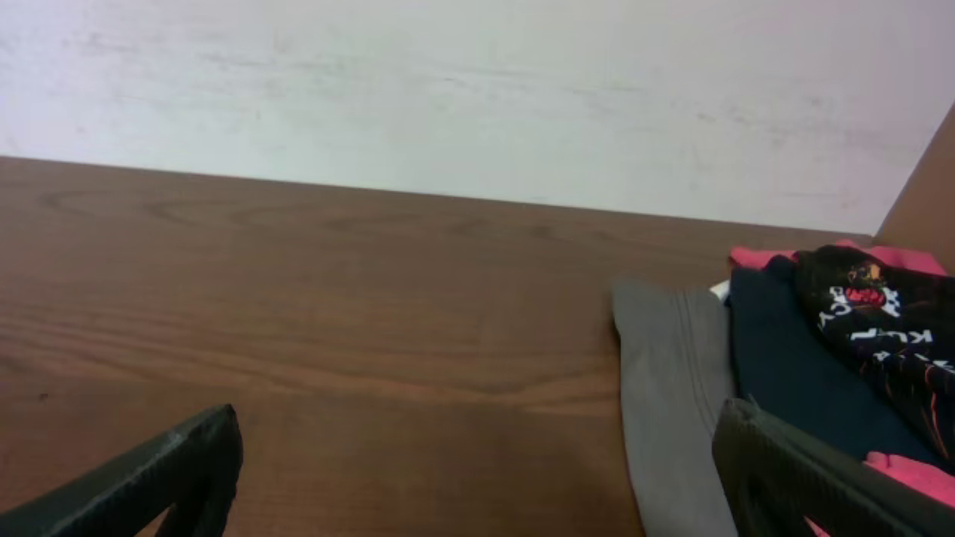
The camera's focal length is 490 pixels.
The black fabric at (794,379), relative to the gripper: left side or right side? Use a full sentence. Relative to the end effector, the black fabric at (794,379) falls on the right.
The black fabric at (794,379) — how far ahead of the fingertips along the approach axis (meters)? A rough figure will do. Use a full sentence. Ignoring sideways offset, the black fabric at (794,379) is ahead of the fingertips along the gripper's axis by 0.19m.
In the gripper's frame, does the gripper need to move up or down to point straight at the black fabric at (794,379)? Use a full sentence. For pointing at the black fabric at (794,379), the required vertical shift in gripper coordinates is down.
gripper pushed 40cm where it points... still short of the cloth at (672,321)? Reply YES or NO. NO.
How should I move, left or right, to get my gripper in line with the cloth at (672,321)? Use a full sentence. Aligning the TCP with the cloth at (672,321) requires a shift to the right.
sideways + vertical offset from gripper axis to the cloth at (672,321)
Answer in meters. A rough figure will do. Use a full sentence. Aligning the claw with the cloth at (672,321) in the end effector's frame takes 0.16m to the right and 0.13m down.
